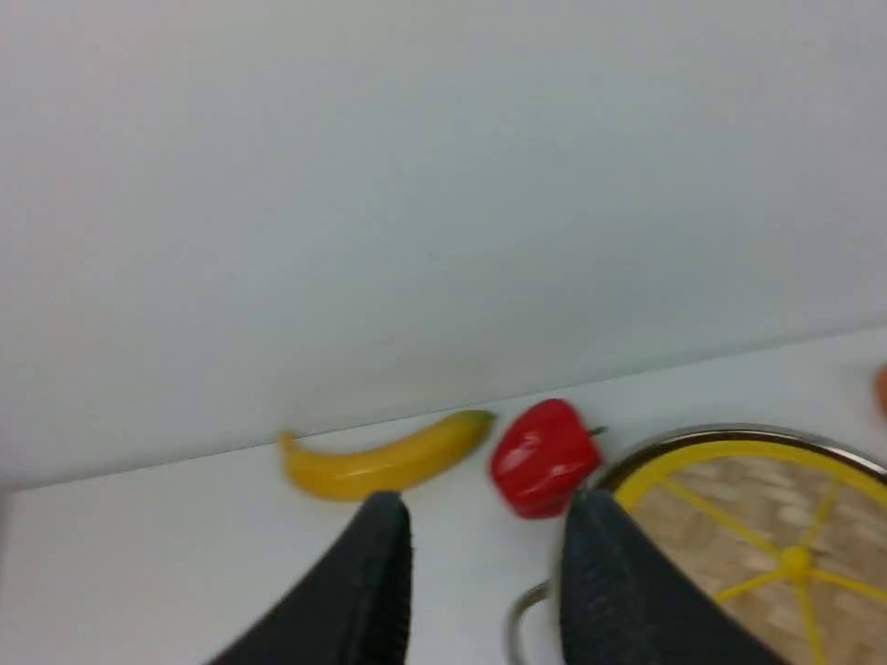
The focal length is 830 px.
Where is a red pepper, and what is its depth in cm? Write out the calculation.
Location: (545, 460)
Opposite edges: (500, 490), (588, 431)
Apparent size = √((588 − 500)² + (490 − 431)²) = 106 px
Real size ≈ 7.9 cm
Depth = focal length × real size / apparent size = 830 × 7.9 / 106 = 61.9 cm
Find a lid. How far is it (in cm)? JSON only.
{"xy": [824, 562], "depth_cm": 48.6}
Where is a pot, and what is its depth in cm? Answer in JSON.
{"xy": [878, 513], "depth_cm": 51.9}
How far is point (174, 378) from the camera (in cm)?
66.2
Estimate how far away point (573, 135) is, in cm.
56.5
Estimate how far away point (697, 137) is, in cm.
58.4
